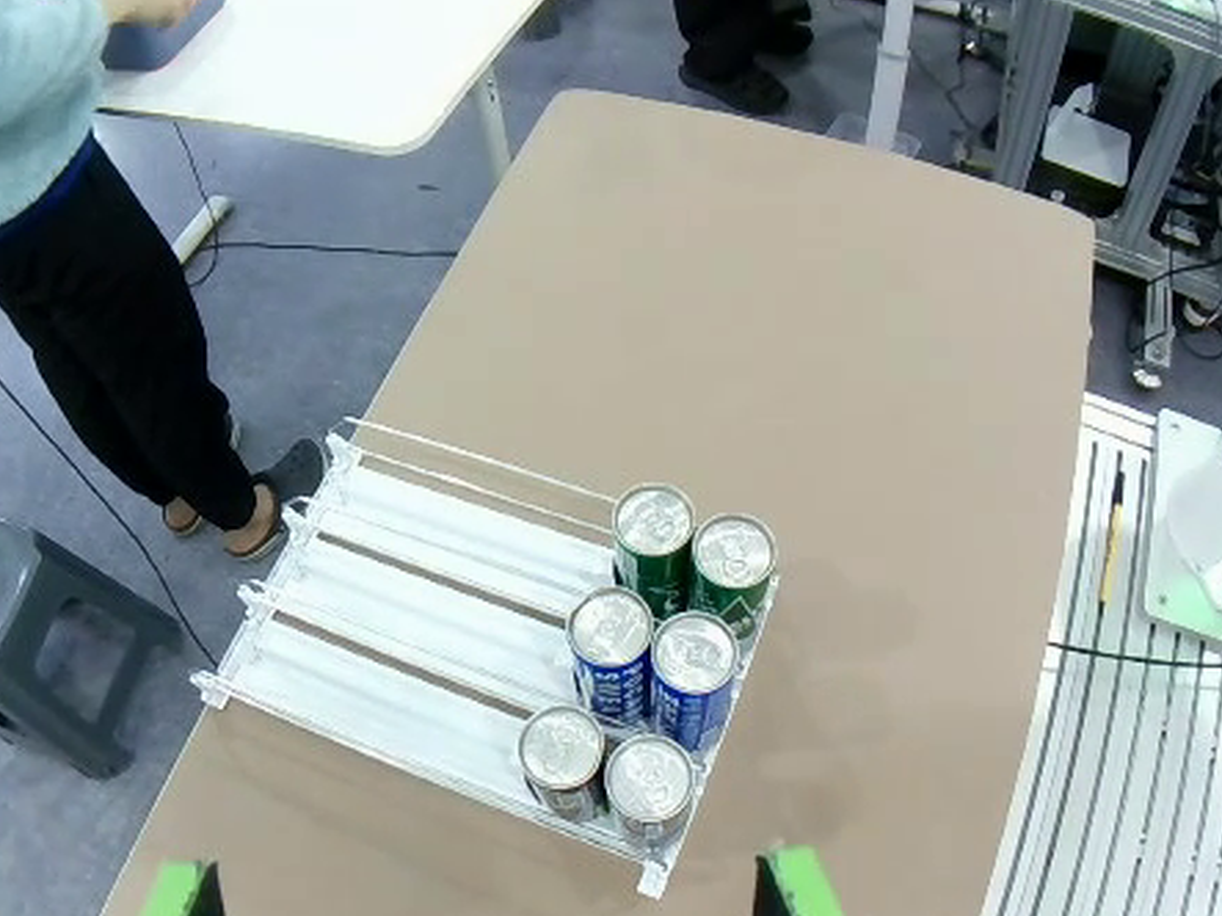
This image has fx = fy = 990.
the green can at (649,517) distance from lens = 24.2in
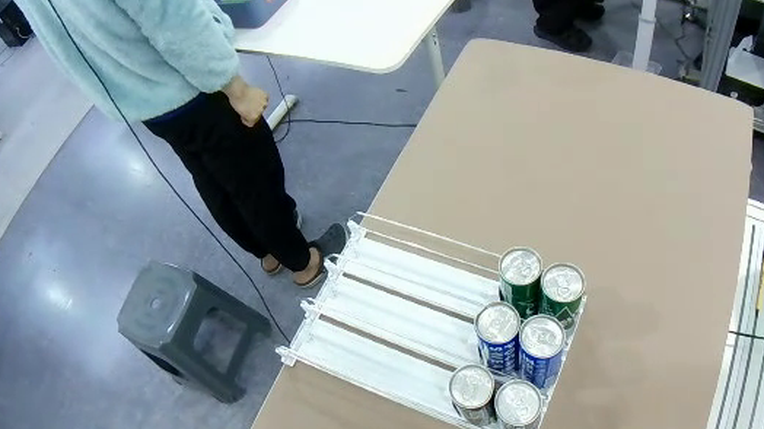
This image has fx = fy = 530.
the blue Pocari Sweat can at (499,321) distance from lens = 23.0in
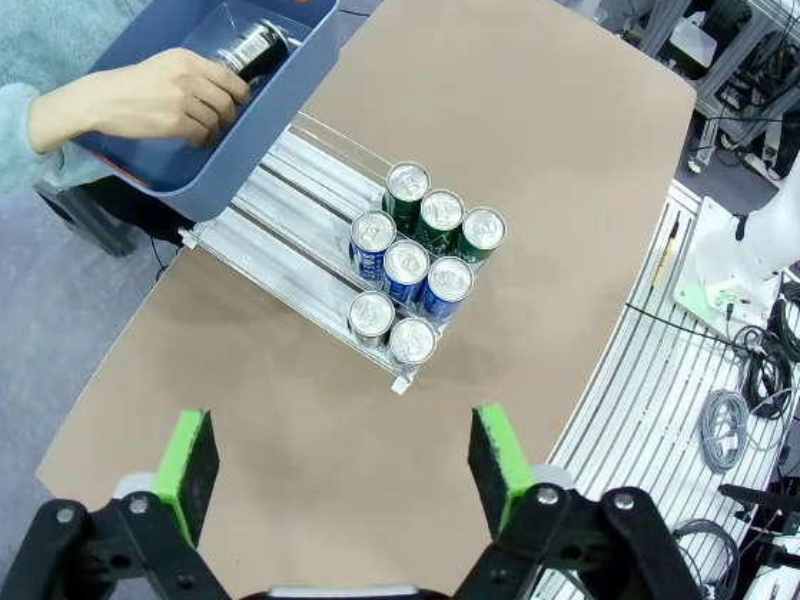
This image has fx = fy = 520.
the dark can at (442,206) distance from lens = 23.0in
